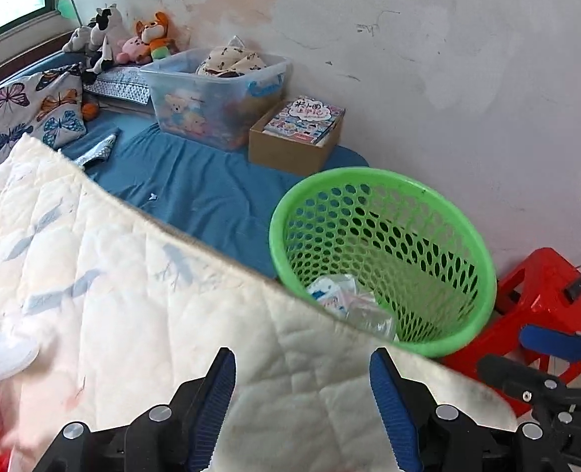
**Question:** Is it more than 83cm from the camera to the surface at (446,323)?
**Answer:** no

